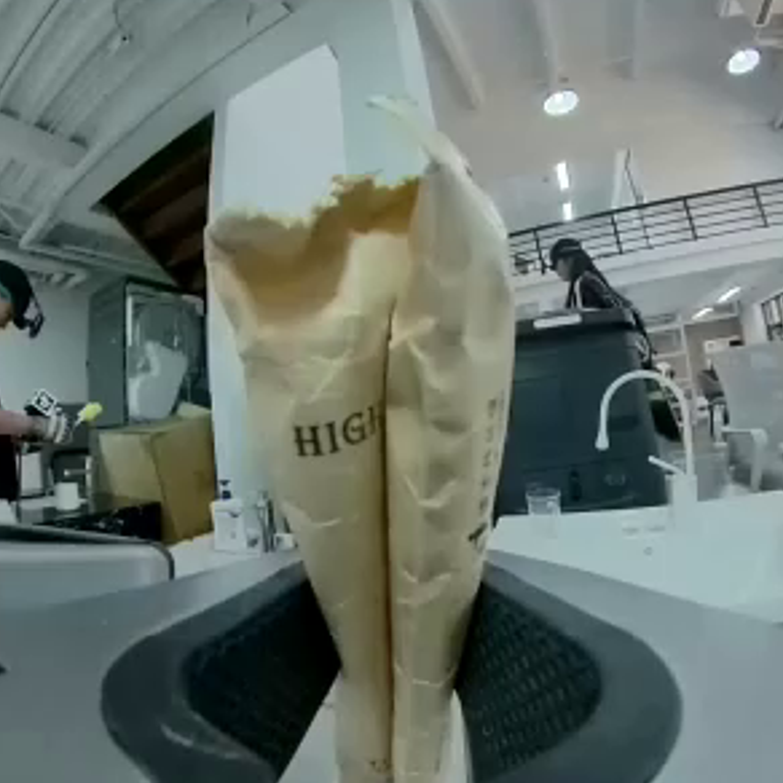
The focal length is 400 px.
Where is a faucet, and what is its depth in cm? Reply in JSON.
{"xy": [682, 481], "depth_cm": 75.6}
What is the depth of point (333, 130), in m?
1.739
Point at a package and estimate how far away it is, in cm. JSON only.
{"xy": [162, 462], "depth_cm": 138.4}
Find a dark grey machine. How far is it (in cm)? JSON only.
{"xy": [567, 352], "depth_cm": 110.1}
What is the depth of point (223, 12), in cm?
142.1
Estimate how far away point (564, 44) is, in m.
4.347
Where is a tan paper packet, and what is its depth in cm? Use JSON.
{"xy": [454, 315], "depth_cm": 6.3}
